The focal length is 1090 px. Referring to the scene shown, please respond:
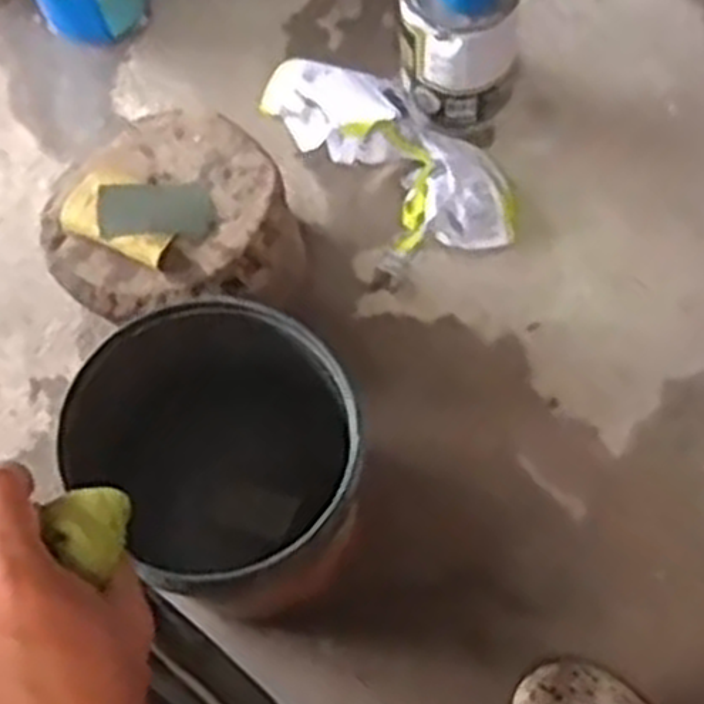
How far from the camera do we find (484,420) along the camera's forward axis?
1.414 metres

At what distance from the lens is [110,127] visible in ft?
5.540

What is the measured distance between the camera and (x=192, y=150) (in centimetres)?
135.8

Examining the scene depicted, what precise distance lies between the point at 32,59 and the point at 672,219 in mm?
981

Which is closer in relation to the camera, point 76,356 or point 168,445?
point 168,445

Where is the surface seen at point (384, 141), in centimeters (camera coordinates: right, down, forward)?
(4.8, -29.2, 155.4)

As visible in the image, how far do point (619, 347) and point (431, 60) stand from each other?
0.469 m

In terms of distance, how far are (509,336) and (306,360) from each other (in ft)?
1.292

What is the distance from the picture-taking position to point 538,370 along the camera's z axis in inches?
57.09

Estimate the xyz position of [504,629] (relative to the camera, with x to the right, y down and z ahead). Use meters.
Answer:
(0.182, 0.332, 1.280)

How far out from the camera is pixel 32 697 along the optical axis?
0.368 m

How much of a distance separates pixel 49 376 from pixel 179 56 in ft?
1.811

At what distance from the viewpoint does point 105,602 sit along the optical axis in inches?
15.97

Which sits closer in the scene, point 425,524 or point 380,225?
point 425,524

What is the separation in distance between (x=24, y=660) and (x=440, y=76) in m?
1.283

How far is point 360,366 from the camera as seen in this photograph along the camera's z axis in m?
1.429

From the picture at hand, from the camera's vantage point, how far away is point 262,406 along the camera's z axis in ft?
3.955

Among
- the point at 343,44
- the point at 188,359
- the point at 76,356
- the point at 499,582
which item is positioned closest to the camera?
the point at 188,359

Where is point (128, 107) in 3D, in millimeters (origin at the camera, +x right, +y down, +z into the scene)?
(-326, -358, 1681)

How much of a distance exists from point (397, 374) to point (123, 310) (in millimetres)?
353

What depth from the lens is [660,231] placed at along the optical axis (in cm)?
155.4

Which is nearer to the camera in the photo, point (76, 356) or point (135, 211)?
point (135, 211)

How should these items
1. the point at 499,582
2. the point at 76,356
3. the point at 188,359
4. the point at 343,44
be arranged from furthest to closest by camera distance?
1. the point at 343,44
2. the point at 76,356
3. the point at 499,582
4. the point at 188,359
